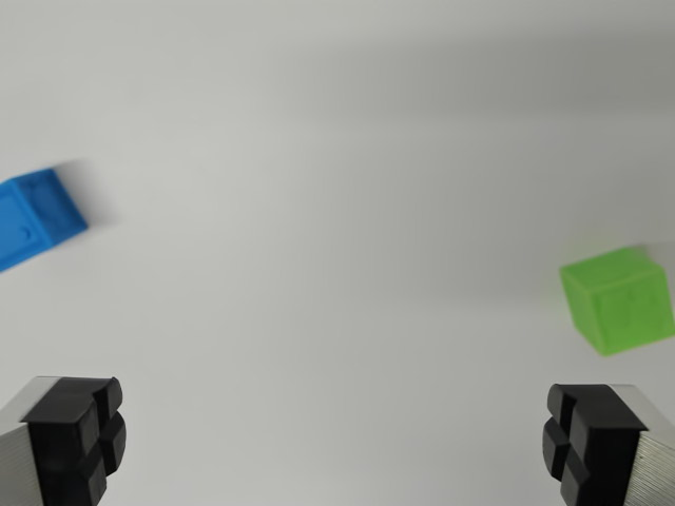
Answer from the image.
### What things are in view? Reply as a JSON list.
["blue block", "green block", "pale grey surface", "two black gripper fingers"]

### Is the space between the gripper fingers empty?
Yes, it's empty.

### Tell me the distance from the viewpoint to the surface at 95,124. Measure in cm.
40.6cm

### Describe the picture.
A blue block at the left edge and a green block at the right rest on a plain pale grey surface, with two black gripper fingers in the lower corners.

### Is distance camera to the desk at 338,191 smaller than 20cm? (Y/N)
N

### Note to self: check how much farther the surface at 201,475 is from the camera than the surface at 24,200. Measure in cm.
11.7cm

